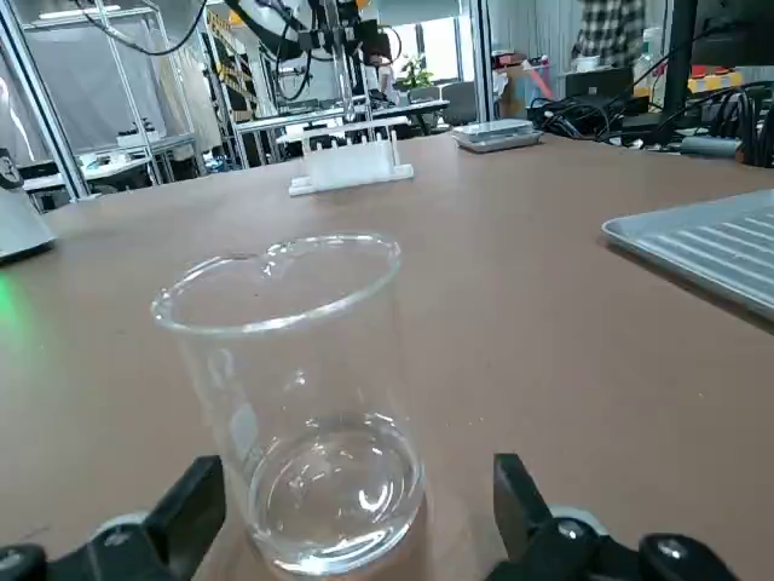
The end effector points straight at the tray near (x=716, y=245) after shifting 25.6cm to the right and 6.7cm up.
The forward offset of the tray near (x=716, y=245) from the gripper's fingertips along the approach axis is 20.6cm.
